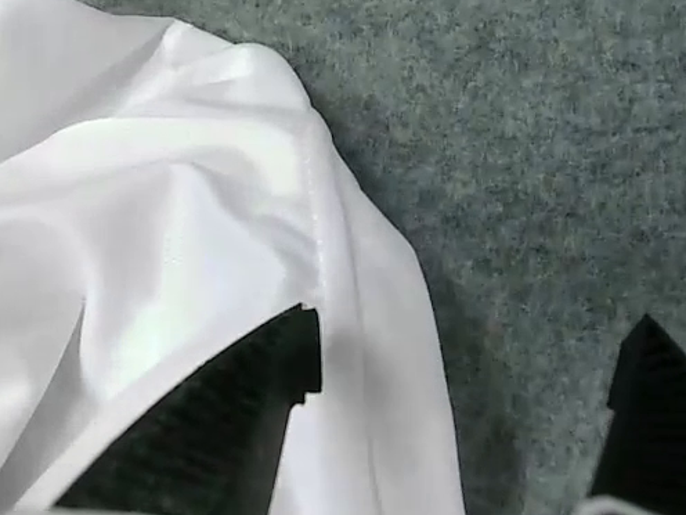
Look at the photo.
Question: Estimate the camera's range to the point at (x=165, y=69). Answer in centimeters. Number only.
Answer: 17.3

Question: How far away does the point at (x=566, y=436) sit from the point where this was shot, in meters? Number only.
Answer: 0.163

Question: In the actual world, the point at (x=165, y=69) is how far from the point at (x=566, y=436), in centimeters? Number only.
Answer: 14.5

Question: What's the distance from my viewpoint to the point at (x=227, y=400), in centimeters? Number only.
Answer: 10.5

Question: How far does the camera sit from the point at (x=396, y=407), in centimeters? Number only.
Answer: 15.4

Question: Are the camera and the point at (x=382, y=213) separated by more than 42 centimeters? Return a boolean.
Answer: False

